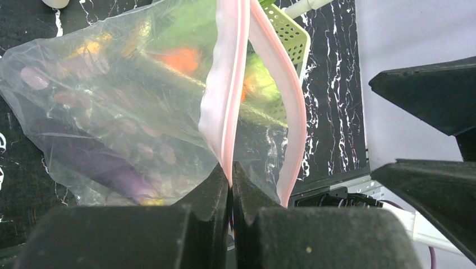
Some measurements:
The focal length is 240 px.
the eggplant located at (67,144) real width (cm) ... 5.4
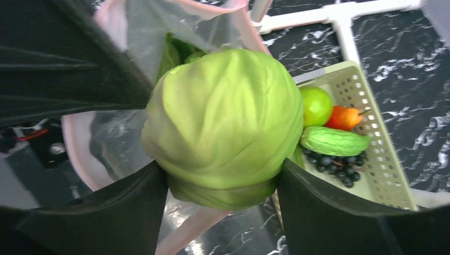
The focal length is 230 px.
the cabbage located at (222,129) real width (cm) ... 7.9
